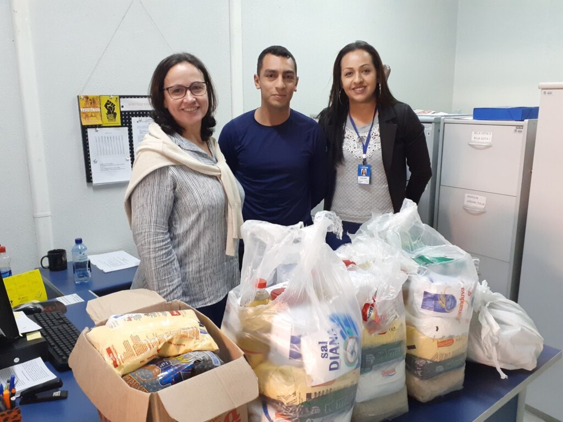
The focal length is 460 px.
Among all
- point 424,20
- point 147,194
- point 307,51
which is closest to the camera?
point 147,194

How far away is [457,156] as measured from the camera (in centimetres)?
270

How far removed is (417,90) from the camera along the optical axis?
161 inches

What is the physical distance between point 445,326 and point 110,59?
2217 millimetres

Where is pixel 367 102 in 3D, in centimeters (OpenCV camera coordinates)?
(41, -52, 218)

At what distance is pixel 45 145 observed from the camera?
2.36 metres

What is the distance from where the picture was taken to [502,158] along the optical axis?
8.17ft

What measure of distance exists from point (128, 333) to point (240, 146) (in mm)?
1372

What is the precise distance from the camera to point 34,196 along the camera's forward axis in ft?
7.71

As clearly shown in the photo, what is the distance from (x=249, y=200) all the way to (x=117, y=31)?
123cm

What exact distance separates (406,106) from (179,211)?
1.24 meters

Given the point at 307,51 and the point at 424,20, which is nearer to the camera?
the point at 307,51

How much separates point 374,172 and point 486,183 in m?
0.85

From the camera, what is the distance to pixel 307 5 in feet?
10.6

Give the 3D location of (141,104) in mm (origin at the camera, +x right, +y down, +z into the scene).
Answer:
(-804, -609, 2625)

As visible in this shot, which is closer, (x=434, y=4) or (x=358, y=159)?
(x=358, y=159)

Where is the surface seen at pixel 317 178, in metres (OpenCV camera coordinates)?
(0.17, -0.15, 2.20)

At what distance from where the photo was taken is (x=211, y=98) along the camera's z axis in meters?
1.72

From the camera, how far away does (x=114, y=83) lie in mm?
2514

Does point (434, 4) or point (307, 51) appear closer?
point (307, 51)

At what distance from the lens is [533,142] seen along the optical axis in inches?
95.6

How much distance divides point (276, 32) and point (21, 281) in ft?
7.22

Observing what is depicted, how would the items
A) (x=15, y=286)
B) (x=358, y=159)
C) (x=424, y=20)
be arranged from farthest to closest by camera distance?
(x=424, y=20) > (x=358, y=159) > (x=15, y=286)
